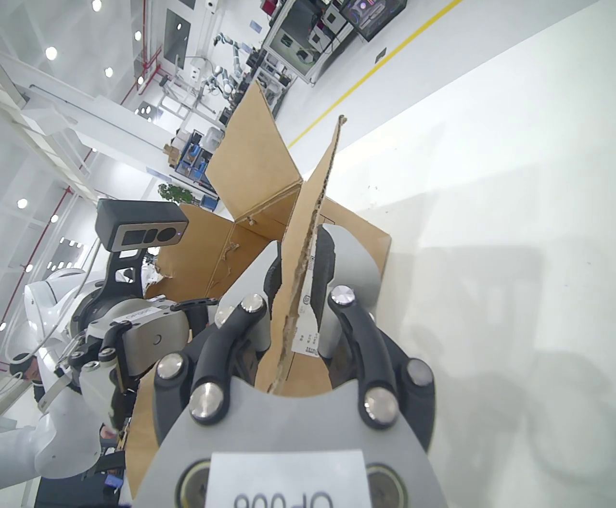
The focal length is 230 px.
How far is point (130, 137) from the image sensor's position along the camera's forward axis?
5.523m

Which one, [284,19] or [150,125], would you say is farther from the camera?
[150,125]

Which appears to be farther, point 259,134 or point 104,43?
point 104,43

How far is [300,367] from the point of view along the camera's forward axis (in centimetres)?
23.4

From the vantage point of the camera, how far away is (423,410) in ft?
0.195

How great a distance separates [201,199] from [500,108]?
7.195 meters

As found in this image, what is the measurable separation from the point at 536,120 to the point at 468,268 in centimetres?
17.1

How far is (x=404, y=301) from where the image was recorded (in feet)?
0.912

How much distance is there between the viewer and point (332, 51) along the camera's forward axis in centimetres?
274.4

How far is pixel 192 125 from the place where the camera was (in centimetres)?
593.4

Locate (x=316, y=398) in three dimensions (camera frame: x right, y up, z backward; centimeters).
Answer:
(0.5, -4.0, -6.0)

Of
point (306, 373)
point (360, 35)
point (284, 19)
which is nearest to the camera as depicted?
point (306, 373)

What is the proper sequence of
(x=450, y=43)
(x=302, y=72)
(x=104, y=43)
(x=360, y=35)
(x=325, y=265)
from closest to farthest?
1. (x=325, y=265)
2. (x=450, y=43)
3. (x=360, y=35)
4. (x=302, y=72)
5. (x=104, y=43)

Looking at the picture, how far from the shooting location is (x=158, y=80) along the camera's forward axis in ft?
19.452

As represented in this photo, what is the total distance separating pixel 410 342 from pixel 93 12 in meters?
7.404

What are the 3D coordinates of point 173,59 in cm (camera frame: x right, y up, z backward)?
(-319.0, 487.4, -570.2)

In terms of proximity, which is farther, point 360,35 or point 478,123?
point 360,35

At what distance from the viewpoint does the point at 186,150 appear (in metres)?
5.966

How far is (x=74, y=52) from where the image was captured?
13.841ft

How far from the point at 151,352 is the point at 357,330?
0.183 metres

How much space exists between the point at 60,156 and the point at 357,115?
22.368 ft

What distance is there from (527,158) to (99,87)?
26.895ft

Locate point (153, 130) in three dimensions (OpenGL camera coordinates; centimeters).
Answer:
(-365.2, 297.2, -574.3)
